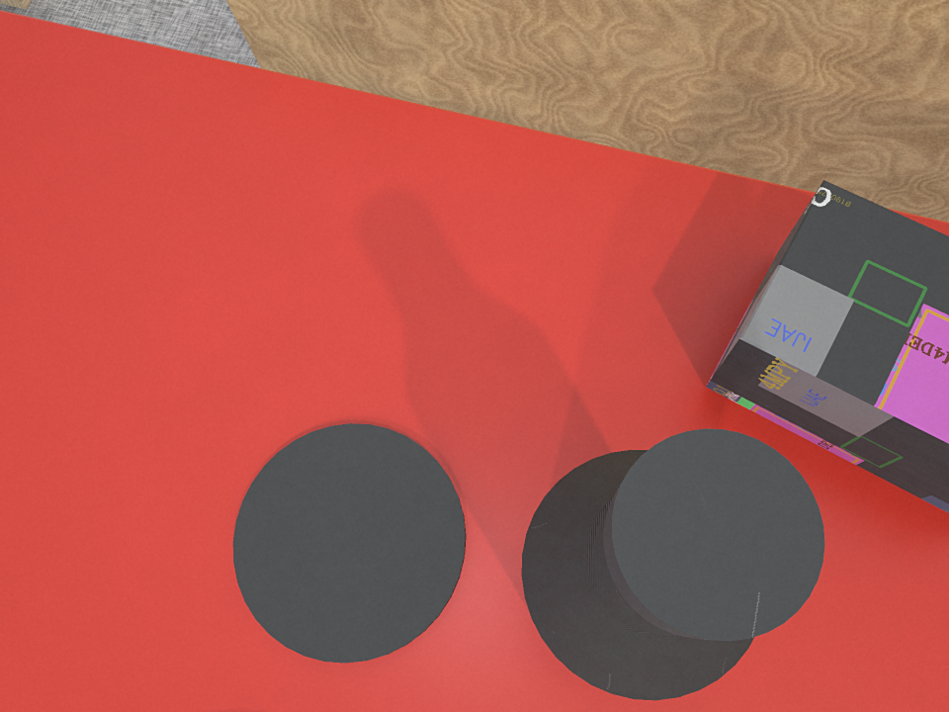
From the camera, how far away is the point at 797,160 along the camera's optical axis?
0.876 meters

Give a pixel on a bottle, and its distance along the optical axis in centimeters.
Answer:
[673,560], 12.3 centimeters

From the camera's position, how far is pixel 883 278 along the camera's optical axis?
0.995ft

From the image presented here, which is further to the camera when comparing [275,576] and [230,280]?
[230,280]

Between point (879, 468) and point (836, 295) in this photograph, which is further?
point (879, 468)

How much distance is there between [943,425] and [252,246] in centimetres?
29.3

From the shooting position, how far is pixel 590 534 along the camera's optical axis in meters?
0.172

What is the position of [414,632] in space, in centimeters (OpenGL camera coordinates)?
(-2.4, -10.9, -34.0)

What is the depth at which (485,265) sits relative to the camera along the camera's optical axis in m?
0.389

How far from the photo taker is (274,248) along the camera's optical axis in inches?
15.71

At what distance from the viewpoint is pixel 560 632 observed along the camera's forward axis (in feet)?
0.649

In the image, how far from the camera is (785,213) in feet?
1.265

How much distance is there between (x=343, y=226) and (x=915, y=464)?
0.258 m

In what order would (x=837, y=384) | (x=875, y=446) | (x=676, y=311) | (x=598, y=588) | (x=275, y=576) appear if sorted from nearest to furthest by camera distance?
(x=598, y=588) → (x=837, y=384) → (x=875, y=446) → (x=275, y=576) → (x=676, y=311)

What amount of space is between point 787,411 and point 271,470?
0.212 metres

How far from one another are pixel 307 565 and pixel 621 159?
22.8 centimetres

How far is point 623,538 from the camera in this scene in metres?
0.124

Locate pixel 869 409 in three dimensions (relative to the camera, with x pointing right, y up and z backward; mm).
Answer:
(136, -19, -296)
